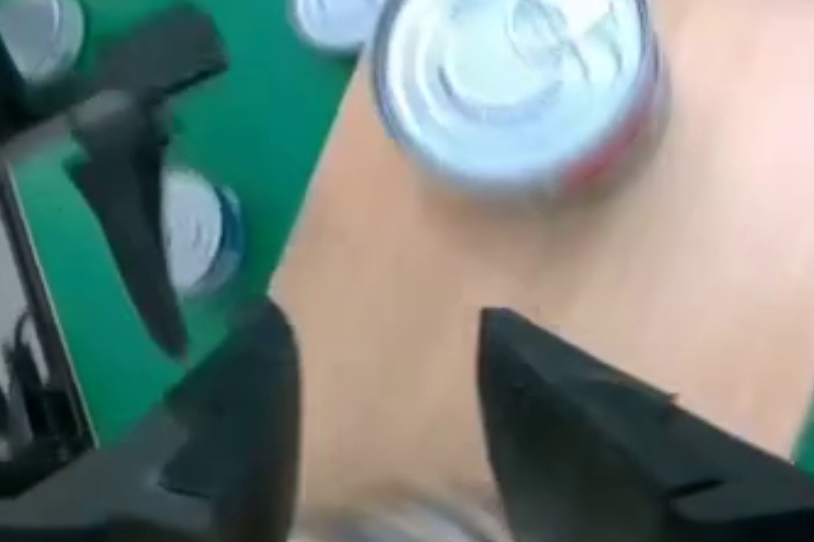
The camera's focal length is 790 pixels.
Please report the left/right offset of the single can from the gripper.
Answer: right: 0.052 metres
How far is the single can in front of your fingers, counting only the direction they point?
Answer: approx. 0.144 metres
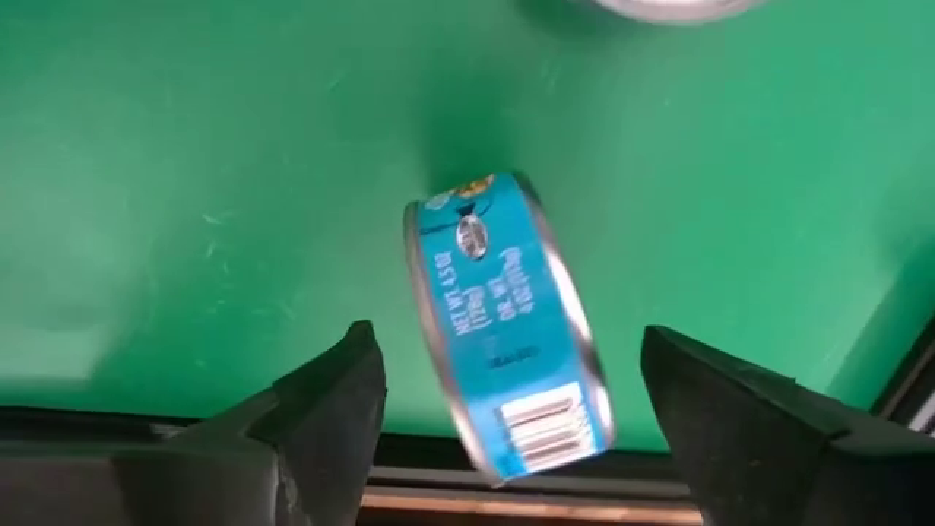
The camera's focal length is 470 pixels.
Please report the left/right offset of the blue-labelled can from the gripper.
Answer: left: 0.004 metres
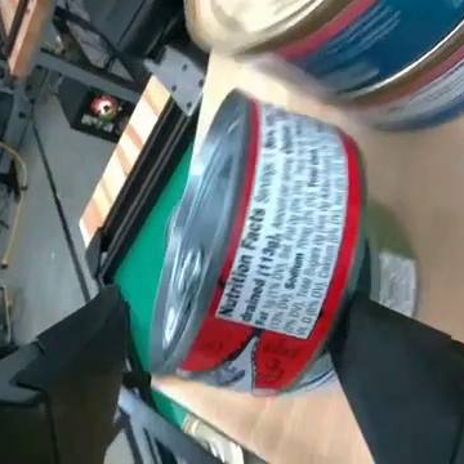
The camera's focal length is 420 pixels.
Please report the left/right offset of the red-and-silver labelled can near (272, 258) from the gripper.
Answer: right: 0.009 metres
